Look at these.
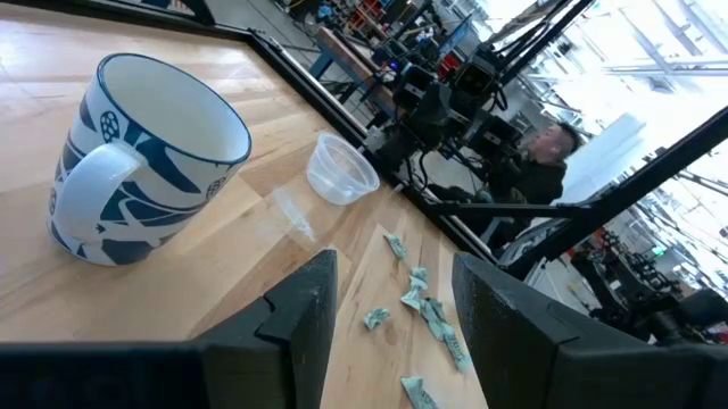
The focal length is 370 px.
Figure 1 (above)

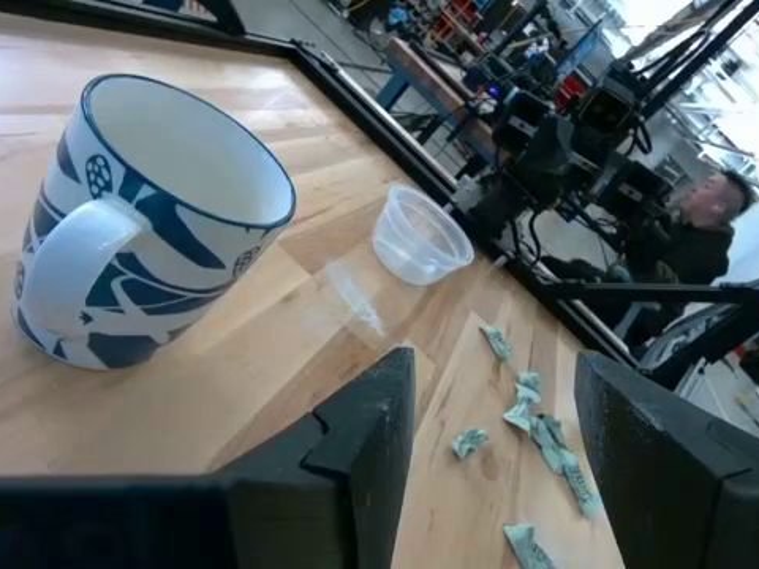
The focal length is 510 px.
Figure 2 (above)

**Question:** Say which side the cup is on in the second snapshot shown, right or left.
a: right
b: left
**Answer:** b

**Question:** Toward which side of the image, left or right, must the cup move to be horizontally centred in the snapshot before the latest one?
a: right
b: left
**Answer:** a

